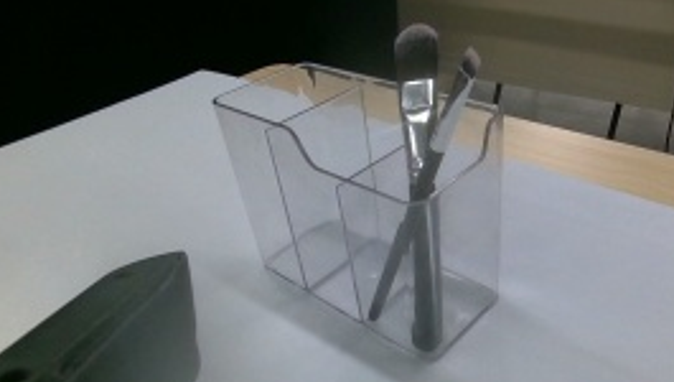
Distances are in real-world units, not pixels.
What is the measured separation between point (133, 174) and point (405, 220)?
310mm

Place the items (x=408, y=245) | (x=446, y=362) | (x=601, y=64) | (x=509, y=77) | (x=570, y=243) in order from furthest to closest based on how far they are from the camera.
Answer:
(x=509, y=77) → (x=601, y=64) → (x=570, y=243) → (x=446, y=362) → (x=408, y=245)

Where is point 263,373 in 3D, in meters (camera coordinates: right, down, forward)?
(-0.033, 0.083, 0.252)

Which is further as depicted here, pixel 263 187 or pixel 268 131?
pixel 263 187

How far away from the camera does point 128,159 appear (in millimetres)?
479

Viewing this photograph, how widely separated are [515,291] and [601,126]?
171.1 cm

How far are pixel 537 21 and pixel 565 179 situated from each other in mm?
1220

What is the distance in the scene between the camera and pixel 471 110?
0.23m

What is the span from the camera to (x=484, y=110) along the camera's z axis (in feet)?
0.73

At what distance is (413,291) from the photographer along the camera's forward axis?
0.22 metres

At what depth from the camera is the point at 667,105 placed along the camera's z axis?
1270 mm

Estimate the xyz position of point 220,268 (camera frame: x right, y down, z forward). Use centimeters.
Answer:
(-6.6, 4.5, 32.7)

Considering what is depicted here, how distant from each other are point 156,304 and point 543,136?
0.42 m

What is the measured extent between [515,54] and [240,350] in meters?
1.43

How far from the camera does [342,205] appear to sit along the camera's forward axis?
8.95 inches

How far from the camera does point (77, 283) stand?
337 millimetres

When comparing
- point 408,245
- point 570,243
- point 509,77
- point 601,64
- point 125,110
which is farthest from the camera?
point 509,77

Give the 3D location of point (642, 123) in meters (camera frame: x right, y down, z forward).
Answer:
(0.993, -0.223, 1.707)

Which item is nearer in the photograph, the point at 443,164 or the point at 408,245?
the point at 408,245

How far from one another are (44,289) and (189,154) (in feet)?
0.54

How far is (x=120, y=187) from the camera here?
436 mm

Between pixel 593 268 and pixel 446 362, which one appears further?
pixel 593 268

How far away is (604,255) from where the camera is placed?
0.28 meters
